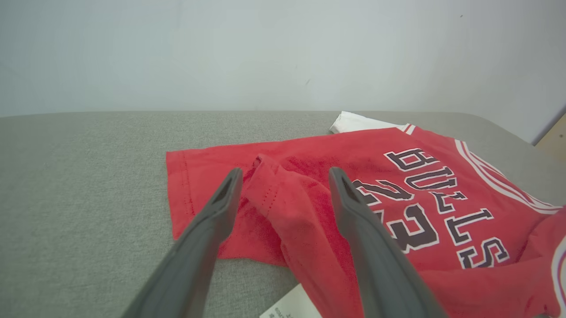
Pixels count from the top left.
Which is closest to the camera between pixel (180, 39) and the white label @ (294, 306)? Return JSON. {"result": "white label @ (294, 306)"}
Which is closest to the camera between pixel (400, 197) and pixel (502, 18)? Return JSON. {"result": "pixel (400, 197)"}
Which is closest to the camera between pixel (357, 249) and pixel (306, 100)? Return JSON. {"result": "pixel (357, 249)"}
